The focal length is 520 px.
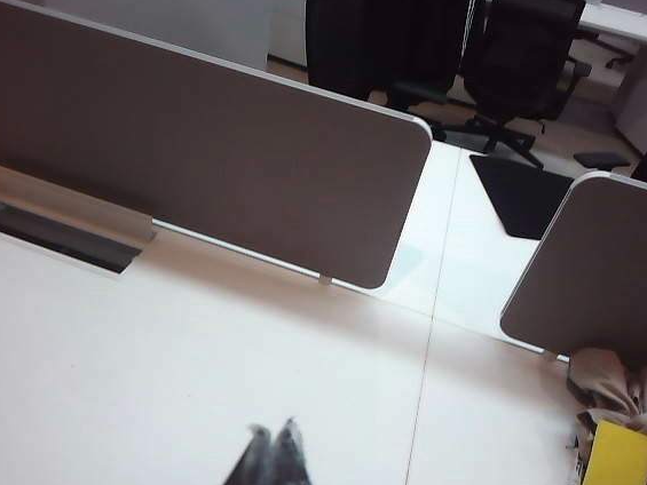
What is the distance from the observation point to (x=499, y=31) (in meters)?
2.64

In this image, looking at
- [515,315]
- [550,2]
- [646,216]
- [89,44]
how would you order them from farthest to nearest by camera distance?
1. [550,2]
2. [515,315]
3. [89,44]
4. [646,216]

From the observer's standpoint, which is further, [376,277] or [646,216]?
[376,277]

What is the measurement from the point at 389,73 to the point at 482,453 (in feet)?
7.01

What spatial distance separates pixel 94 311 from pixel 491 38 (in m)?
2.52

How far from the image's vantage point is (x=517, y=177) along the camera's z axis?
137.5 cm

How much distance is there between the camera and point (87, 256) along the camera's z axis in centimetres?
88.7

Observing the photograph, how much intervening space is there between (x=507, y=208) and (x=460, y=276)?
318 millimetres

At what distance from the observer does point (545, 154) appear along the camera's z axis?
3.35 meters

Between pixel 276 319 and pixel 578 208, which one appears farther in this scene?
pixel 276 319

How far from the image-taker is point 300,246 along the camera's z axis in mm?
892

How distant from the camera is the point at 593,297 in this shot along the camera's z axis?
2.562 feet

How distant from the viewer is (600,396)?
2.525 feet

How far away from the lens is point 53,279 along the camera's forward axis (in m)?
0.84

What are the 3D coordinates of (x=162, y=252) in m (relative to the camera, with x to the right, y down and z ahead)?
(-0.286, 0.017, 0.927)

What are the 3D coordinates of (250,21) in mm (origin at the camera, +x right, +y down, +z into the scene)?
(-348, -1053, 2461)

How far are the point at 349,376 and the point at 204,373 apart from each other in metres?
0.21
